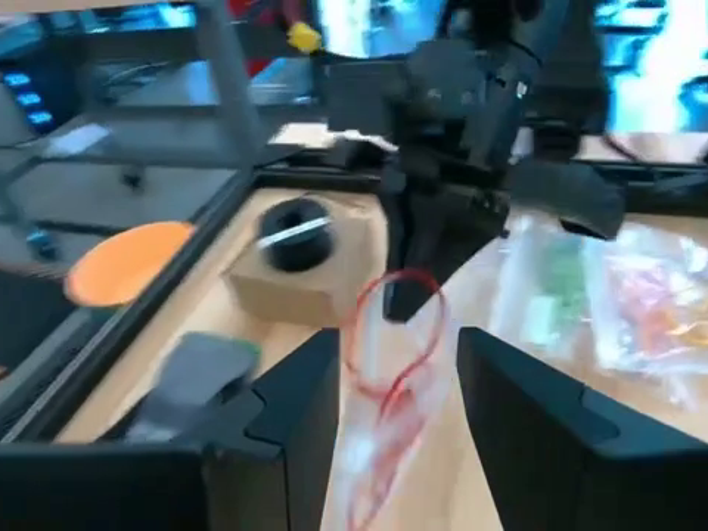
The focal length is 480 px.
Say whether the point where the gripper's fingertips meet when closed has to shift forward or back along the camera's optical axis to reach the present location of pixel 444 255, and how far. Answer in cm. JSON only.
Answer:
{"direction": "forward", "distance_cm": 15.2}

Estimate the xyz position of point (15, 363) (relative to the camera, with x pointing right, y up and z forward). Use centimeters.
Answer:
(-113.7, -33.0, 160.3)

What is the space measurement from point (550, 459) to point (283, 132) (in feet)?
2.417

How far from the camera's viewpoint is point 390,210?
0.271 metres

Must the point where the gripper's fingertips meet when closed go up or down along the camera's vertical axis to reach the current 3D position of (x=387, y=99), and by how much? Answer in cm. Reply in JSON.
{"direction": "up", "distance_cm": 9.1}

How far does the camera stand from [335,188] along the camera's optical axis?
61.0cm

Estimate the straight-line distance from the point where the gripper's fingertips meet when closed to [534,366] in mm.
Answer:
34

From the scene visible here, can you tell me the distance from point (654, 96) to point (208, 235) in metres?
2.639

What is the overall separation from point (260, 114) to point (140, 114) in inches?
25.52

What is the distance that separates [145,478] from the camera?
3.4cm

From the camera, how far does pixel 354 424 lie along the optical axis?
0.360 metres

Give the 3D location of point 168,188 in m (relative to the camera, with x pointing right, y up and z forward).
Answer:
(-0.919, 0.385, 2.385)

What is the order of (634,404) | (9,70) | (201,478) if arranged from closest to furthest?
(201,478)
(634,404)
(9,70)

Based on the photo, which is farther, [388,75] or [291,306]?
[291,306]

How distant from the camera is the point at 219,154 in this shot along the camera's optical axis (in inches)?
67.55

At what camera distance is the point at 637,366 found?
13.13 inches

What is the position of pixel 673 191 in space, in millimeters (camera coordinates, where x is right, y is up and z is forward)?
(322, 75, 474)

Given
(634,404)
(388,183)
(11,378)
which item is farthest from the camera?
(11,378)

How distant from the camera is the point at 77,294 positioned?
0.586m

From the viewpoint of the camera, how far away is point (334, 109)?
0.230 metres

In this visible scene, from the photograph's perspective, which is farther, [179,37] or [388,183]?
[179,37]

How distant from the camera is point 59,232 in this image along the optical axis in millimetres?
2212

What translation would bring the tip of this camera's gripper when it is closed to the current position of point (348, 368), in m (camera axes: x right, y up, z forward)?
(-0.016, -0.066, 0.291)

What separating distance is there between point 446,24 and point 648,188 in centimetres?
34.7

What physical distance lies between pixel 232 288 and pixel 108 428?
152 mm

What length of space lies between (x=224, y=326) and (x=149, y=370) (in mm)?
75

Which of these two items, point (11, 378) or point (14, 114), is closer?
point (11, 378)
